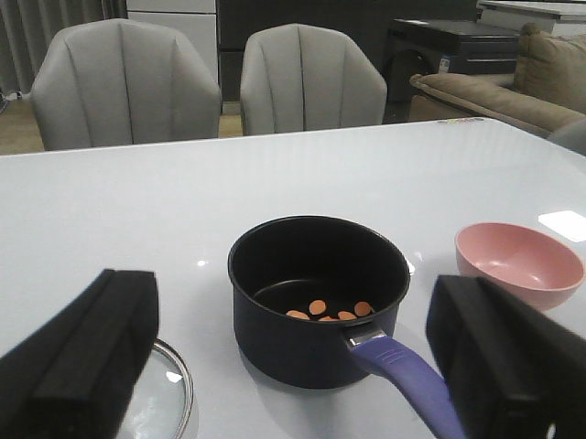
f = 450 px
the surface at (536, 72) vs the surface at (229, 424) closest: the surface at (229, 424)
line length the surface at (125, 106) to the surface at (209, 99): 25 cm
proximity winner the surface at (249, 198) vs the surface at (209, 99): the surface at (249, 198)
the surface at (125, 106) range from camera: 130 cm
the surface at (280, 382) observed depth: 40 cm
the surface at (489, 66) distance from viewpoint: 205 cm
